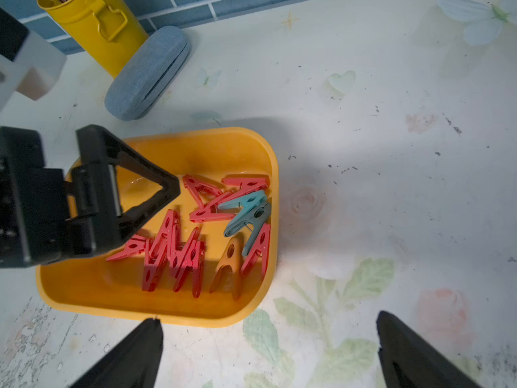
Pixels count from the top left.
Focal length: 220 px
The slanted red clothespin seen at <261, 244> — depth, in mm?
233 millimeters
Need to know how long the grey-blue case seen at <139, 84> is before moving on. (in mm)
157 millimeters
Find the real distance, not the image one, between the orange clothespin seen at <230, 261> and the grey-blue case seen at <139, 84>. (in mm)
277 millimeters
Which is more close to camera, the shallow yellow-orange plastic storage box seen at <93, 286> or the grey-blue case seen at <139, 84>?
the shallow yellow-orange plastic storage box
